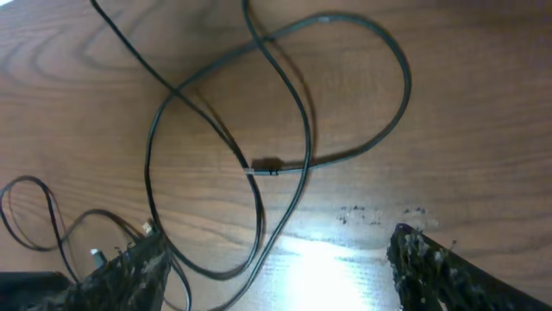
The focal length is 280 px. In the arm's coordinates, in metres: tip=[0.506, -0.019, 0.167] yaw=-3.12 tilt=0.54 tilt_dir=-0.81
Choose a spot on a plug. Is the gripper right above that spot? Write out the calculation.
Plug: at (263, 172)
Spot straight below the gripper: (346, 185)
Error right in the image ≈ -0.082 m
Error up in the image ≈ 0.010 m
Image right, in the arm's axes = (cos(yaw), sin(yaw)) = (cos(-3.12), sin(-3.12)) = (-1.000, -0.022)
Image up, in the arm's axes = (-sin(yaw), cos(yaw)) = (0.022, -1.000)
Move = error right * image right + error up * image up = -0.082 * (-1.000, -0.022) + 0.010 * (0.022, -1.000) = (0.082, -0.008) m
Goal = tip + move = (0.506, -0.019) + (0.082, -0.008) = (0.588, -0.027) m
Length of the move = sqrt(0.082^2 + (-0.008)^2) = 0.082 m
Lined up (within 0.02 m)? 0.082 >= 0.02, so no
